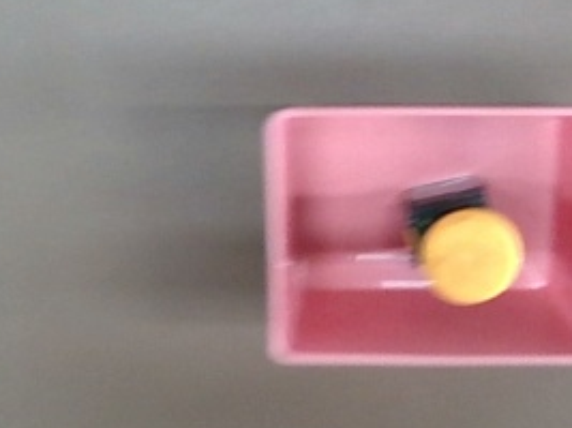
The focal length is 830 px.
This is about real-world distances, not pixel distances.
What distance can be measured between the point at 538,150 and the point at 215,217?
16.1cm

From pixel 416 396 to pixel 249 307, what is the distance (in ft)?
0.33

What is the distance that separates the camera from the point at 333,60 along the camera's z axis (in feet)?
1.29

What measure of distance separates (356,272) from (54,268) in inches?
6.04

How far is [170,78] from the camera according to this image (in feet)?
1.31

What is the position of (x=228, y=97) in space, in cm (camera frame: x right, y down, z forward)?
(-2.8, -5.7, 40.0)

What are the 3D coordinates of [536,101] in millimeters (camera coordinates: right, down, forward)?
(120, -54, 397)

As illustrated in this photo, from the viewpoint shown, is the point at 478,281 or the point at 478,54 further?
the point at 478,54

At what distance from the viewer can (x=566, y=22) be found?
0.39 m

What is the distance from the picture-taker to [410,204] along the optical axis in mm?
400

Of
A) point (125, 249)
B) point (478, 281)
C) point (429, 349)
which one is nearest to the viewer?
point (478, 281)

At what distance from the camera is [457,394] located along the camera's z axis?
43.4cm

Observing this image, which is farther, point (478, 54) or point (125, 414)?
point (125, 414)

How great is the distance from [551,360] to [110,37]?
249mm

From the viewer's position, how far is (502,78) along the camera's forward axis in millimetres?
395

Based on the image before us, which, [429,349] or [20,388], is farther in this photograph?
[20,388]

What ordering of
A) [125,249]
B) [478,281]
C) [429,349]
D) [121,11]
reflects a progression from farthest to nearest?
[125,249] > [121,11] > [429,349] > [478,281]

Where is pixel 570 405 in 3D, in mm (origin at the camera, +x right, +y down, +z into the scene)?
(148, 99, 434)

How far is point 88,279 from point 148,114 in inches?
3.58

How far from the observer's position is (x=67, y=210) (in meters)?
0.42

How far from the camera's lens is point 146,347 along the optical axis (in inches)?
17.02

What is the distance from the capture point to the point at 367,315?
1.284 ft

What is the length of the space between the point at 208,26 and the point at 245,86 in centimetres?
3.3
